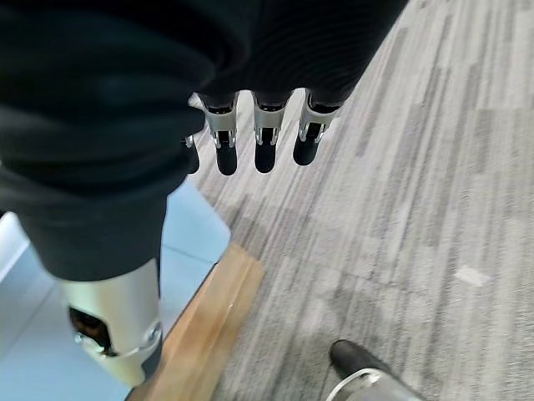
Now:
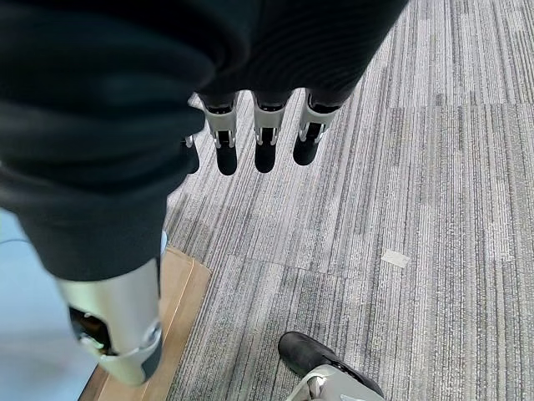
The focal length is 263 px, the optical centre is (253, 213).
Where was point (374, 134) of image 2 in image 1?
[456, 137]
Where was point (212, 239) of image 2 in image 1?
[268, 239]
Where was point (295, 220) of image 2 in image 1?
[357, 226]
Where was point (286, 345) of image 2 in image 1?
[338, 352]
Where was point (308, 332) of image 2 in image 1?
[362, 343]
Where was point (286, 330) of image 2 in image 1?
[339, 337]
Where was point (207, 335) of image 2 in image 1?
[258, 330]
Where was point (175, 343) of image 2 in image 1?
[228, 334]
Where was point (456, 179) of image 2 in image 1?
out of view
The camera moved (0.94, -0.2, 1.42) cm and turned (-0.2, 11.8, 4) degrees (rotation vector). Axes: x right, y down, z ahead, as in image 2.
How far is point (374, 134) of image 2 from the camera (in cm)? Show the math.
Match in image 1: (456, 137)
Lens distortion: small
Corrected for the turn = (456, 137) rotated by (0.2, -11.8, -4) degrees = (376, 134)
Parallax in x = 376 - 374 = 2 px, too small to triangulate
Depth by eye ~ 67.4 cm
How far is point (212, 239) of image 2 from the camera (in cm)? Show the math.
Match in image 1: (268, 239)
Lens distortion: small
Corrected for the turn = (268, 239) rotated by (0.2, -11.8, -4) degrees = (215, 239)
Parallax in x = 215 - 212 = 3 px, too small to triangulate
Depth by eye ~ 67.6 cm
